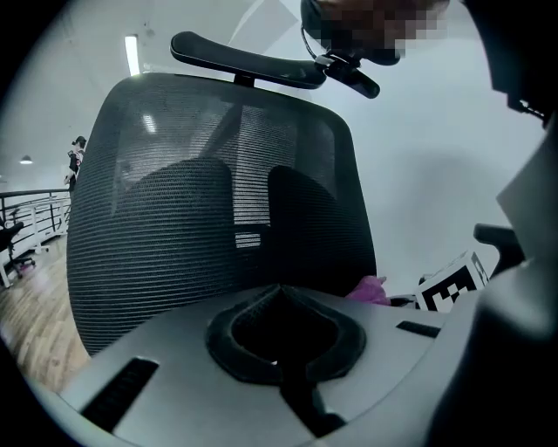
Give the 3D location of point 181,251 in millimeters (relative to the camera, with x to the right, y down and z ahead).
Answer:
(-105, 33, 119)

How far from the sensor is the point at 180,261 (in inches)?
4.64

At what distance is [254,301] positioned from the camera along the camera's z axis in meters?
0.080

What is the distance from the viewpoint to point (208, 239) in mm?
129

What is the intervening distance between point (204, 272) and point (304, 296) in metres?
0.105

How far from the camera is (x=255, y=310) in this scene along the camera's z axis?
7.7 cm

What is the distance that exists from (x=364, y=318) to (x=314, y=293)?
0.129ft

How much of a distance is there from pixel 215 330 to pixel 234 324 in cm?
1.4

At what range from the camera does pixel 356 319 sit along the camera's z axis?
5.3 centimetres

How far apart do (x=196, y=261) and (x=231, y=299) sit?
7.0 centimetres

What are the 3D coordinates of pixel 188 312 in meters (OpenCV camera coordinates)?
(-0.053, 0.054, 0.059)

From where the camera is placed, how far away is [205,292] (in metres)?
0.121

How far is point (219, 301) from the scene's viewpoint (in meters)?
0.076

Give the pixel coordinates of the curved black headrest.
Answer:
(248, 62)

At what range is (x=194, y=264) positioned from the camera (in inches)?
4.77
